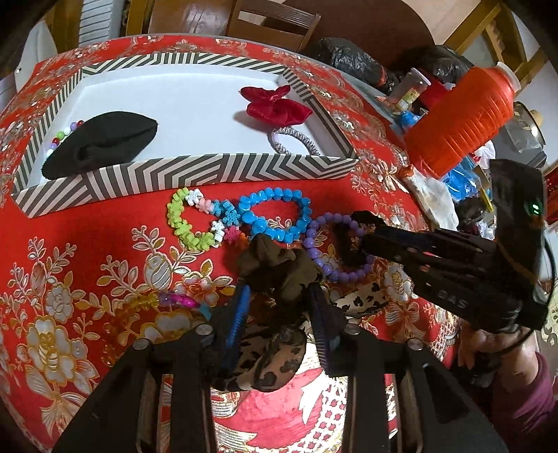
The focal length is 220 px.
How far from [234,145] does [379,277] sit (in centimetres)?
19.6

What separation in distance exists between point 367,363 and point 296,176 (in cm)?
17.3

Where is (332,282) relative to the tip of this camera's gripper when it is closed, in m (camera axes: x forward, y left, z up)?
(0.042, -0.045, -0.006)

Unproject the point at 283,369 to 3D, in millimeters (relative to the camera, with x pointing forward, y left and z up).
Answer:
(79, -2, -58)

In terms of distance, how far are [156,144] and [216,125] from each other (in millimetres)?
68

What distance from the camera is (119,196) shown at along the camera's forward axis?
127 mm

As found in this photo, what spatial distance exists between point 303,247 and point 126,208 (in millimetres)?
145

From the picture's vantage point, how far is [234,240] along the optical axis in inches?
5.91

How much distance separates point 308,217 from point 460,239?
14.5 cm

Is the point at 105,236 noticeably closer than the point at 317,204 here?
Yes

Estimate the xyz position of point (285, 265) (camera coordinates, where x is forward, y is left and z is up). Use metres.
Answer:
(0.123, -0.004, -0.018)

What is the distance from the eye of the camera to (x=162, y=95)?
0.19m

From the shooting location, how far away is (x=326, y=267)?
16.9 cm

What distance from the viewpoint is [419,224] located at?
0.28 metres

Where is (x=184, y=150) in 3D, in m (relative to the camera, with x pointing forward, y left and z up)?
(0.171, 0.086, 0.076)

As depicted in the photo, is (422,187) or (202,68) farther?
(422,187)

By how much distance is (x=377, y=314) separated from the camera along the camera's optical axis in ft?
0.58

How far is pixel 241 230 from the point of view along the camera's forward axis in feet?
0.51

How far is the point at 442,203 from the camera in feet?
0.96

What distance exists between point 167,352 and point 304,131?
0.27 metres

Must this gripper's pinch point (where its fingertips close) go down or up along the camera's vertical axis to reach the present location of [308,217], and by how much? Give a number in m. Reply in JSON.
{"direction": "up", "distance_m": 0.049}

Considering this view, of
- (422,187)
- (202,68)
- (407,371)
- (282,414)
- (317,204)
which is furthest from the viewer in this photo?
(422,187)

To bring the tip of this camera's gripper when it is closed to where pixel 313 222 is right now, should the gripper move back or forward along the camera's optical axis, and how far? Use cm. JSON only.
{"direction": "forward", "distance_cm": 5.2}

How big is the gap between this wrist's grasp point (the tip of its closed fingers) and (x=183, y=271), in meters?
0.06

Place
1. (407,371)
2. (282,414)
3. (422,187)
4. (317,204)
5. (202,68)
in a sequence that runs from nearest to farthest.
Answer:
(407,371), (282,414), (317,204), (202,68), (422,187)

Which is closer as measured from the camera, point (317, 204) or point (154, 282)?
point (154, 282)

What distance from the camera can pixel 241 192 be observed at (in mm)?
175
